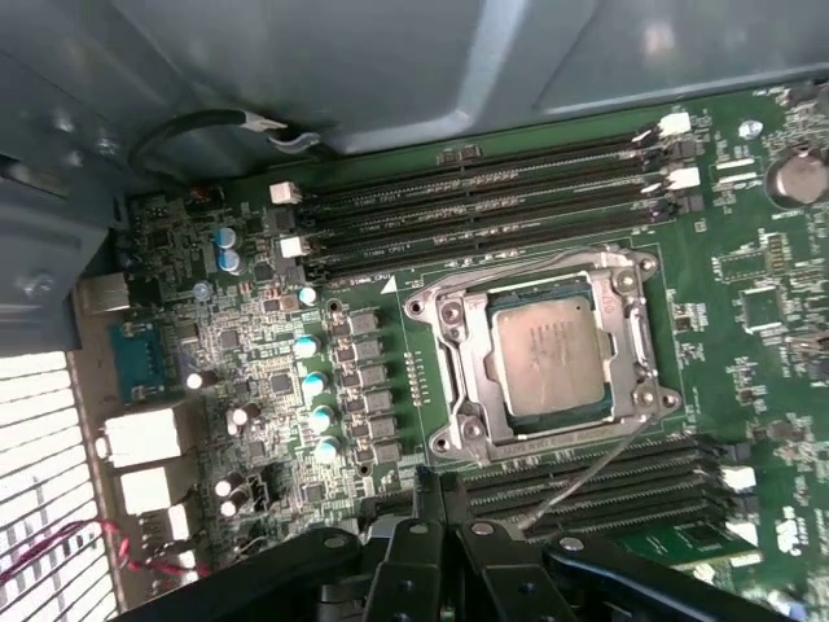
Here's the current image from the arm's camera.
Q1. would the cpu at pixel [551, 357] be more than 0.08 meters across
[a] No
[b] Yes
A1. a

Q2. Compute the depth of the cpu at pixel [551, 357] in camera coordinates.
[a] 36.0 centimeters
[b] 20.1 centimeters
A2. b

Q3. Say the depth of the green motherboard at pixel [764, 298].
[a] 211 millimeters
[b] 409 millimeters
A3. a

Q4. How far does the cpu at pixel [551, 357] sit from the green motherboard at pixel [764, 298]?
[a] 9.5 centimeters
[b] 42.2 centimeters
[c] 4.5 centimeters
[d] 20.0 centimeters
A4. a

